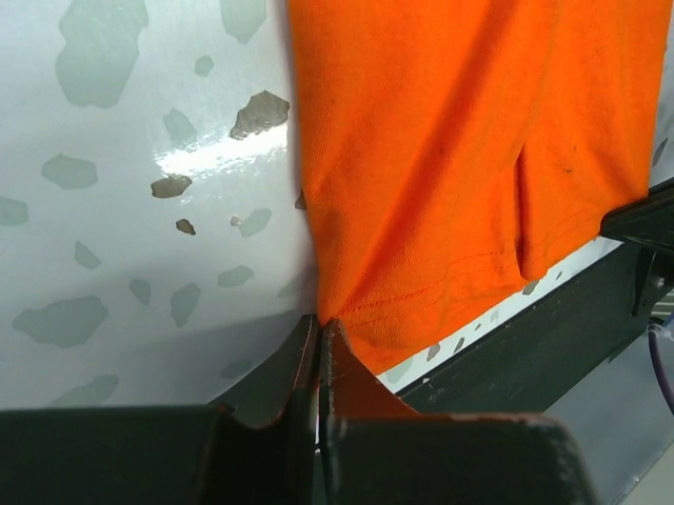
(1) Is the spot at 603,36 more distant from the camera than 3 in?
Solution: yes
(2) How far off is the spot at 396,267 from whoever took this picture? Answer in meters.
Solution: Its depth is about 0.148 m.
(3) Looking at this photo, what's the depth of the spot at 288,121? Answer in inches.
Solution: 4.8 in.
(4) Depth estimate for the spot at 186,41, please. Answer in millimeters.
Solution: 100 mm.
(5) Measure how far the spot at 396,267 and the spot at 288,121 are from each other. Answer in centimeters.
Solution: Close to 6.2 cm.
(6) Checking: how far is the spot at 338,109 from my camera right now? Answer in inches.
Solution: Around 4.8 in.
